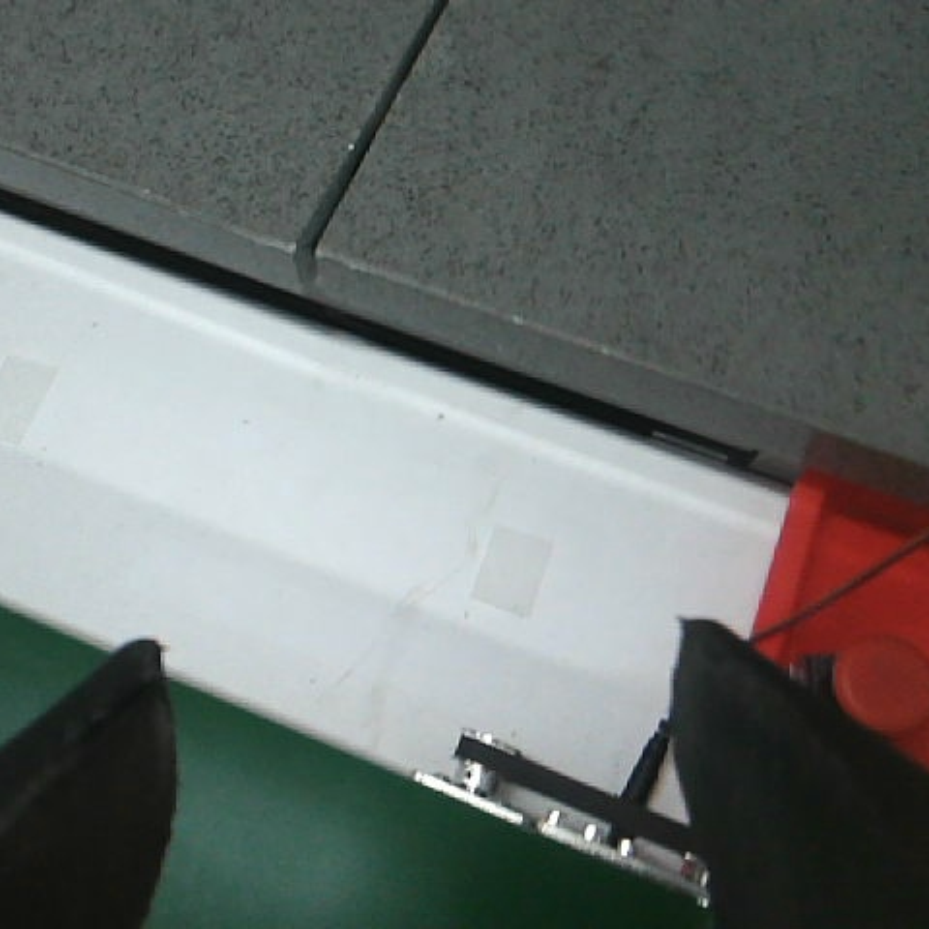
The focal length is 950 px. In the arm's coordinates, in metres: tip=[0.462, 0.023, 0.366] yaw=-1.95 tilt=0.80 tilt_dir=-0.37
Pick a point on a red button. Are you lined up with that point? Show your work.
Red button: pixel (885, 684)
Going straight down, the gripper lands at: (444, 832)
Offset right in the picture ≈ 0.169 m
Offset up in the picture ≈ 0.049 m
Picture right, in the arm's axes = (cos(yaw), sin(yaw)) = (cos(-1.95), sin(-1.95)) = (-0.370, -0.929)
Picture up, in the arm's axes = (-sin(yaw), cos(yaw)) = (0.929, -0.370)
Move = offset right * picture right + offset up * picture up = 0.169 * (-0.370, -0.929) + 0.049 * (0.929, -0.370) = (-0.017, -0.175) m
Target = tip + move = (0.462, 0.023) + (-0.017, -0.175) = (0.445, -0.152) m
Distance to move = sqrt((-0.017)^2 + (-0.175)^2) = 0.176 m
Lined up (within 0.02 m)? 0.176 >= 0.02, so no
